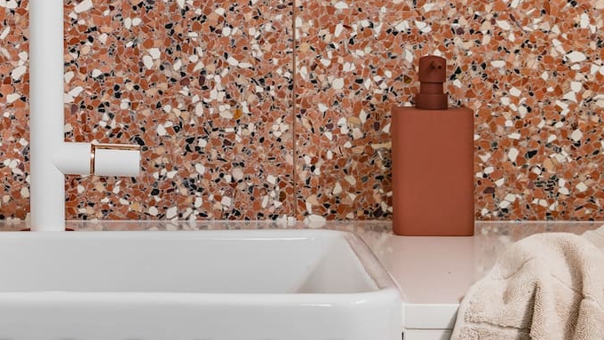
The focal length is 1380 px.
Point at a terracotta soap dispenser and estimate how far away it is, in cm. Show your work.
Location: (432, 159)
Edge pixels: (430, 55), (433, 233)
Size in the image = sqrt((433 - 430)^2 + (233 - 55)^2) = 178 px
Actual size ≈ 17.8 cm
Distance = focal length * actual size / size in the image = 1380 * 17.8 / 178 = 138.0 cm
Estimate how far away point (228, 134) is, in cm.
146.4
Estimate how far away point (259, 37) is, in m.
1.46
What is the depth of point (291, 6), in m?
1.46
